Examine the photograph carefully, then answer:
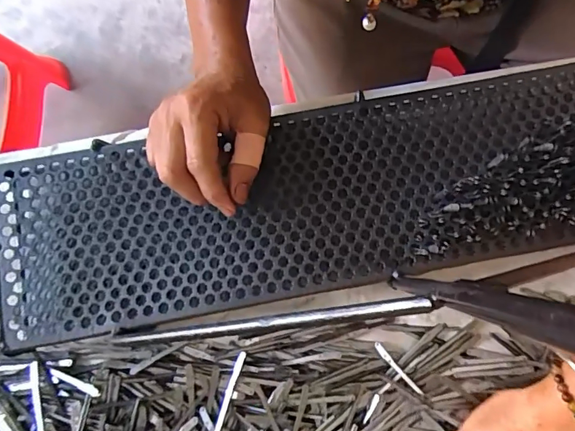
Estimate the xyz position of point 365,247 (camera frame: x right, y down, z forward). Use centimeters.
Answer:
(6.0, 2.4, 34.3)

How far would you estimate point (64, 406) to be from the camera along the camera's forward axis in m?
0.402

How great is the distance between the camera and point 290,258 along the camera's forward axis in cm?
34.8

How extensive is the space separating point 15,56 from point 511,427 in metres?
1.130

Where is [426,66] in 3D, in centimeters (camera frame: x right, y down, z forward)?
(16.3, -17.6, 50.9)

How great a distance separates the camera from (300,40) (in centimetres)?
49.3

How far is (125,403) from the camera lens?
0.394 meters

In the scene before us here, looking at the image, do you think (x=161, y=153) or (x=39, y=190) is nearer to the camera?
(x=161, y=153)

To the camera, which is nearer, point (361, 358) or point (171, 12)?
point (361, 358)

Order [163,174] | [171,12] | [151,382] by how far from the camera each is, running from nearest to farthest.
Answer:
[163,174] → [151,382] → [171,12]

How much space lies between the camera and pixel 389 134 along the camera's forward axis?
0.349 metres

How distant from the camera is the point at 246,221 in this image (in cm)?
35.6

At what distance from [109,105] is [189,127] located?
37.01 inches

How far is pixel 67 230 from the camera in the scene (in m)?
0.373

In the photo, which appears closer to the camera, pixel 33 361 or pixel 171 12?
pixel 33 361

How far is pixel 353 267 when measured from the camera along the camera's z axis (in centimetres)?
34.1

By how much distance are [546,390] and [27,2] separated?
141.6cm

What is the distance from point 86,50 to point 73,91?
106 mm

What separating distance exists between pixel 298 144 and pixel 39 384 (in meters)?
0.295

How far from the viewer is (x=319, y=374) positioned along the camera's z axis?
1.242ft

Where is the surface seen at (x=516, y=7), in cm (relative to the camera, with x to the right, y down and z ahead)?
(23.8, -21.5, 43.5)

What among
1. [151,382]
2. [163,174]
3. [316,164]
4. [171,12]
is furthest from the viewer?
[171,12]

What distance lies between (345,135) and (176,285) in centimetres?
17.4
